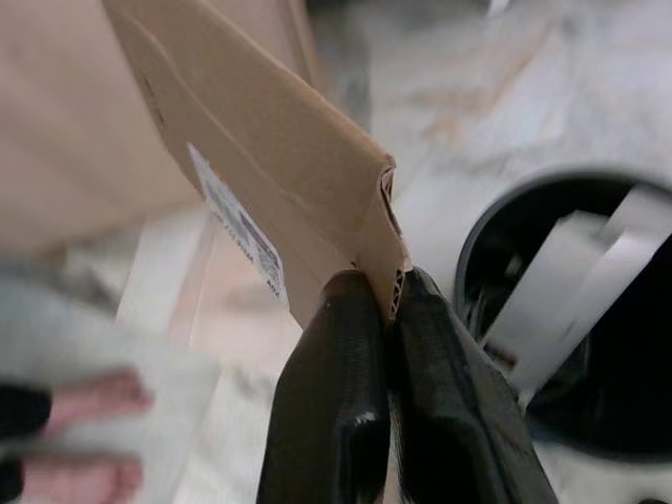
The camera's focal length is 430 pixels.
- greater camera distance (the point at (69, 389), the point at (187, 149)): the point at (69, 389)
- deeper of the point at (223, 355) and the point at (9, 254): the point at (9, 254)
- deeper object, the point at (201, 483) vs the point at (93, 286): the point at (93, 286)
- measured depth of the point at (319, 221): 10.6 centimeters
